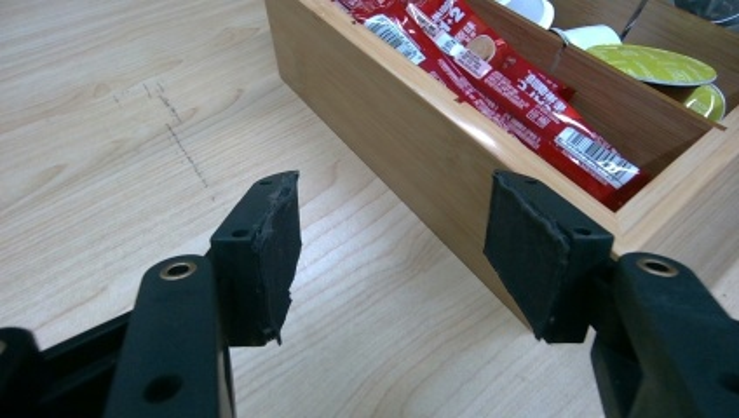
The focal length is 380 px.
From the lens, point 39,249 is about 187mm away.
The distance separating point 39,249 and point 502,175 is roughly 221mm.
Looking through the camera, point 553,65 is about 179mm away.
Point 478,155 sits 139mm from the camera.
The z-distance from the camera to point 502,175 is 103mm.
The direct distance between point 53,25 and point 576,396 works out to 433mm.
Looking through the camera, point 576,396 is about 156mm away.
